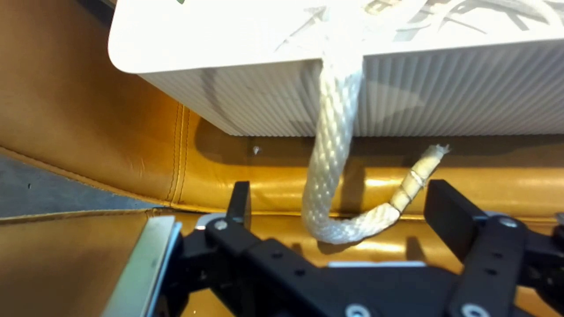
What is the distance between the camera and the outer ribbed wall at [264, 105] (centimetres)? 25.1 centimetres
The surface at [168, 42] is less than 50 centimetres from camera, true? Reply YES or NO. YES
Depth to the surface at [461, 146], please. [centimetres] 28.8 centimetres
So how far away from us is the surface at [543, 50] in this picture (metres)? 0.154 metres
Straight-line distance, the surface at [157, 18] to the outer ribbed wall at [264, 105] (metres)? 0.102 metres
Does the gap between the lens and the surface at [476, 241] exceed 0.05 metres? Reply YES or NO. YES
